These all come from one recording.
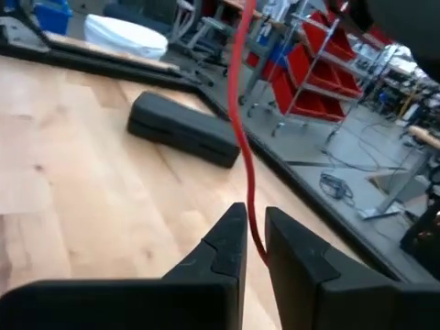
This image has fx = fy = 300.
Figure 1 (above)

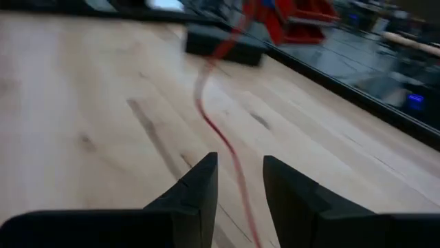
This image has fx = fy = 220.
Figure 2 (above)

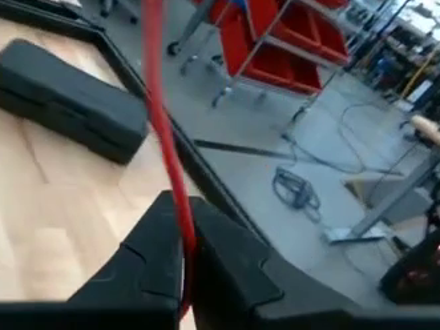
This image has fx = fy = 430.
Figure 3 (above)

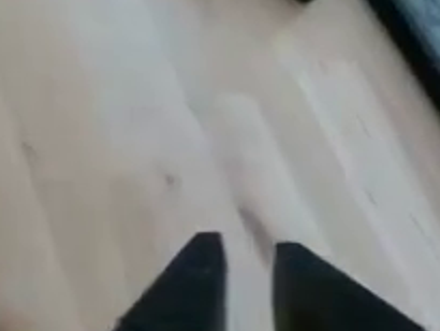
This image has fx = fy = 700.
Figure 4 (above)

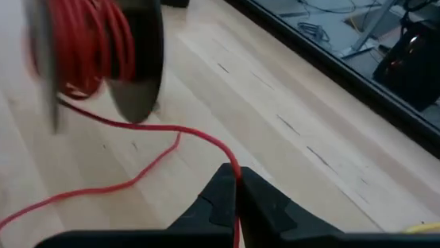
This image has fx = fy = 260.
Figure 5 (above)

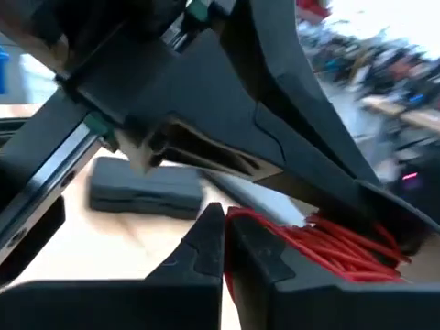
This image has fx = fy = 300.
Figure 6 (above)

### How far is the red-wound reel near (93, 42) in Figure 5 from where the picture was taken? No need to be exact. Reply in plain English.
The estimated depth of the red-wound reel near (93, 42) in Figure 5 from the camera is 9 centimeters.

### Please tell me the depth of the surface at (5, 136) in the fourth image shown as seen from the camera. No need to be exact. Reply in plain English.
The surface at (5, 136) in the fourth image shown appears at a camera distance of 22 centimeters.

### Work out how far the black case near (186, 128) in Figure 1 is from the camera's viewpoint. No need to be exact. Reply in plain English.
The distance between the lens and the black case near (186, 128) in Figure 1 is 40 centimeters.

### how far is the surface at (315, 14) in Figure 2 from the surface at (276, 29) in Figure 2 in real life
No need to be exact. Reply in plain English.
The actual distance between the surface at (276, 29) in Figure 2 and the surface at (315, 14) in Figure 2 is close to 57 centimeters.

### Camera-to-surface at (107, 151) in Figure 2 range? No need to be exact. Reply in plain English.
The surface at (107, 151) in Figure 2 sits 18 centimeters from the camera.

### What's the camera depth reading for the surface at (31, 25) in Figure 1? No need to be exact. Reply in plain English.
The distance between the lens and the surface at (31, 25) in Figure 1 is 46 centimeters.

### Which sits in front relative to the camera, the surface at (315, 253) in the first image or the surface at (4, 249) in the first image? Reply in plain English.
When the surface at (315, 253) in the first image and the surface at (4, 249) in the first image are compared by distance to the camera, the closer is the surface at (315, 253) in the first image.

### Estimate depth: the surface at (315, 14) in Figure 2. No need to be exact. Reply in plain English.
The distance between the lens and the surface at (315, 14) in Figure 2 is 296 centimeters.

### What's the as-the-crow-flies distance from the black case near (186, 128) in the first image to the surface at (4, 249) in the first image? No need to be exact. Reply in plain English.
The Euclidean distance from the black case near (186, 128) in the first image to the surface at (4, 249) in the first image measures 24 centimeters.

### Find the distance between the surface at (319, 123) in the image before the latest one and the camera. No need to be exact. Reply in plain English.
The surface at (319, 123) in the image before the latest one sits 26 centimeters from the camera.

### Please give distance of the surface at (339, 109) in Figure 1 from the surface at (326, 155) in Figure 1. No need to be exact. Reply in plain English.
The distance of the surface at (339, 109) in Figure 1 from the surface at (326, 155) in Figure 1 is about 72 centimeters.

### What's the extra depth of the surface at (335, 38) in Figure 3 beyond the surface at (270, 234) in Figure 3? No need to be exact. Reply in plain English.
Taking the surface at (270, 234) in Figure 3 as the reference, the surface at (335, 38) in Figure 3 is farther away by 135 centimeters.

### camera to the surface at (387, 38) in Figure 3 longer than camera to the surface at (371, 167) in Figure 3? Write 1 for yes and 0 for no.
1

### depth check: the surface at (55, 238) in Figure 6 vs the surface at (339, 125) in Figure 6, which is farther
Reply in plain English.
From the camera's viewpoint, the farther of the surface at (55, 238) in Figure 6 and the surface at (339, 125) in Figure 6 is the surface at (55, 238) in Figure 6.

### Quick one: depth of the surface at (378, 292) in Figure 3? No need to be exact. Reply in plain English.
From the lens, the surface at (378, 292) in Figure 3 is about 237 centimeters away.

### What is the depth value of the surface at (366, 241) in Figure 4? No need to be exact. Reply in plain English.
The depth at the surface at (366, 241) in Figure 4 is 32 centimeters.

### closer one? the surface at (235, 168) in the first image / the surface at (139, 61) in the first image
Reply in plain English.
When the surface at (235, 168) in the first image and the surface at (139, 61) in the first image are compared by distance to the camera, the closer is the surface at (235, 168) in the first image.

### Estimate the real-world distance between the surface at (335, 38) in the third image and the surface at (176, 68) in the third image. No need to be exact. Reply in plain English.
The real-world distance between the surface at (335, 38) in the third image and the surface at (176, 68) in the third image is approximately 128 centimeters.

